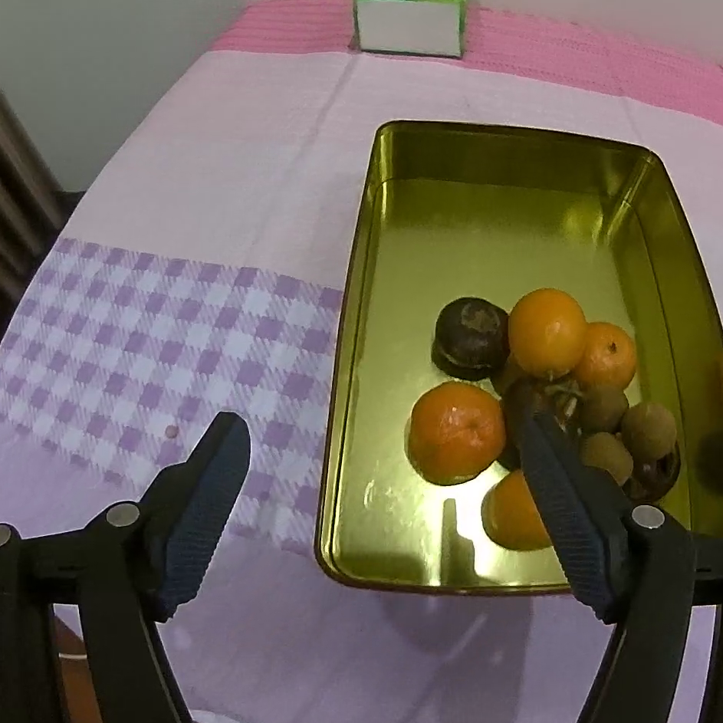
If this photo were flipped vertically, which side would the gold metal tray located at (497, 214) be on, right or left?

Right

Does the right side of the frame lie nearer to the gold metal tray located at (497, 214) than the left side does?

Yes

